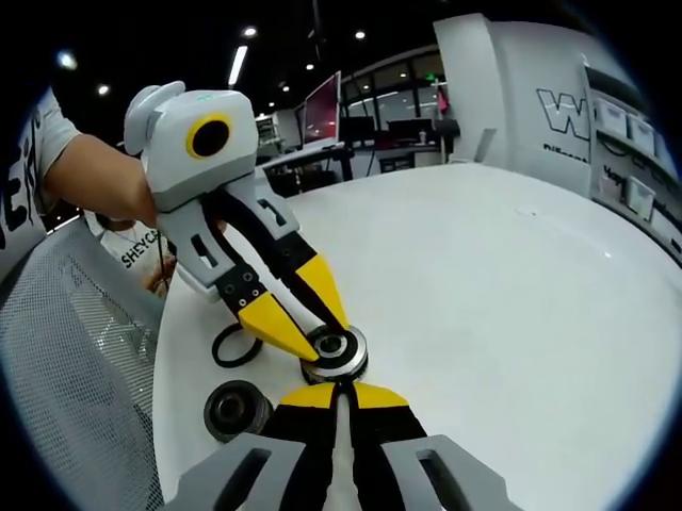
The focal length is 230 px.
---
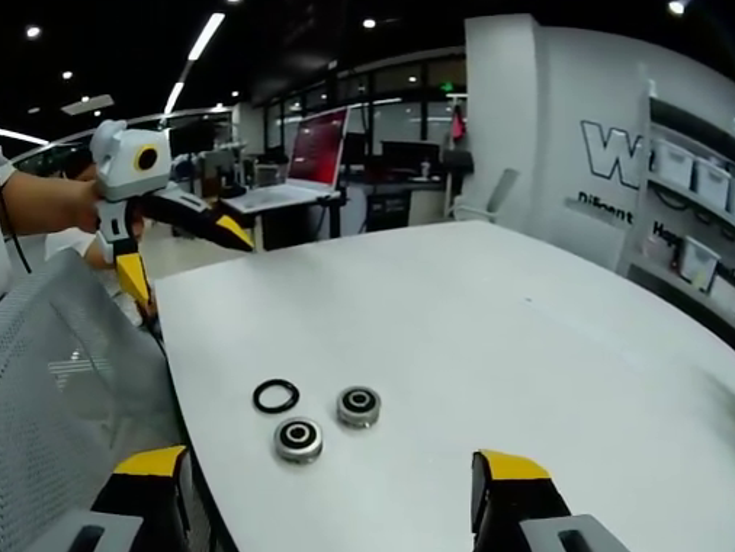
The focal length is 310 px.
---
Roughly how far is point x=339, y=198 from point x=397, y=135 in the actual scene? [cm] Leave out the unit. 310
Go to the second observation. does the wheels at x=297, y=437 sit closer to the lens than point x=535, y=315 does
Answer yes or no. Yes
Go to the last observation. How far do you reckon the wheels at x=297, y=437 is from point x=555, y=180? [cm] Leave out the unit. 225
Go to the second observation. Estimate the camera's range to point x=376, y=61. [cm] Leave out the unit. 310
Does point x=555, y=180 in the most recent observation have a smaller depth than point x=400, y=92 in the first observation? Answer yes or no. Yes
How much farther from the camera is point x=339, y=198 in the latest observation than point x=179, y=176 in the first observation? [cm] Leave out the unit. 69
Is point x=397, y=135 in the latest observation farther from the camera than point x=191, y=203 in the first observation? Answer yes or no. Yes
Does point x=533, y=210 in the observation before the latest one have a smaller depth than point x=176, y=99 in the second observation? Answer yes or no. Yes
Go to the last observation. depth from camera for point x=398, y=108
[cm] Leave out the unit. 334
